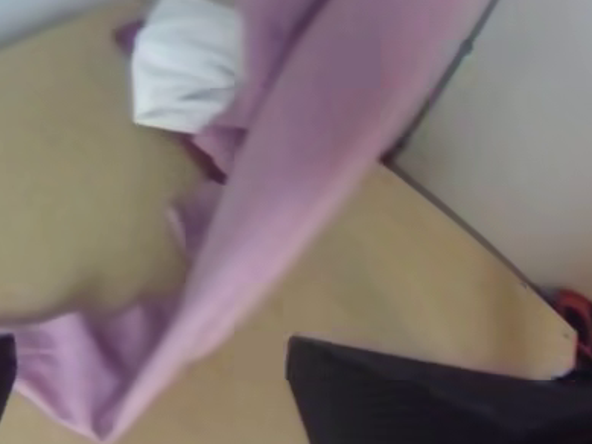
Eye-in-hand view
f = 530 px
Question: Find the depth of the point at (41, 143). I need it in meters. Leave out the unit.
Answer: 0.439

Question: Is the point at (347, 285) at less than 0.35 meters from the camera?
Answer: no

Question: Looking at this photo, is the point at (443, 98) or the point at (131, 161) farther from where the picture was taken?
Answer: point at (443, 98)

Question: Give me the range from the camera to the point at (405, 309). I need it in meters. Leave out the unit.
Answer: 0.511

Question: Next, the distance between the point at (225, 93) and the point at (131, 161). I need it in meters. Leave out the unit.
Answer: 0.114

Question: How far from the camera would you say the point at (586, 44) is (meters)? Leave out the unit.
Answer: 1.061

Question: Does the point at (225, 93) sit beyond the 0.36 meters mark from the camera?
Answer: yes

